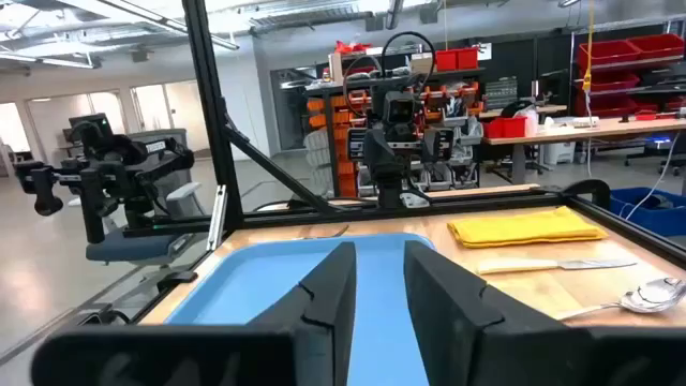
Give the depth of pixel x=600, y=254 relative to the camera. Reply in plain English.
Around 504 millimeters.

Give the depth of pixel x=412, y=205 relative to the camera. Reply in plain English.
Around 770 millimeters.

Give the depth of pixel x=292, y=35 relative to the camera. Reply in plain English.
Around 4991 millimeters.

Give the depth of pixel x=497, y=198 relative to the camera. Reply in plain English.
Around 756 millimeters.

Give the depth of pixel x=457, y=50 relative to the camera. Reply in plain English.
Around 2183 millimeters.

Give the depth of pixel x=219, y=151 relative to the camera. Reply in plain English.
Around 742 millimeters.

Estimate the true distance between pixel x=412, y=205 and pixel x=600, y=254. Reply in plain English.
Looks like 355 millimeters.

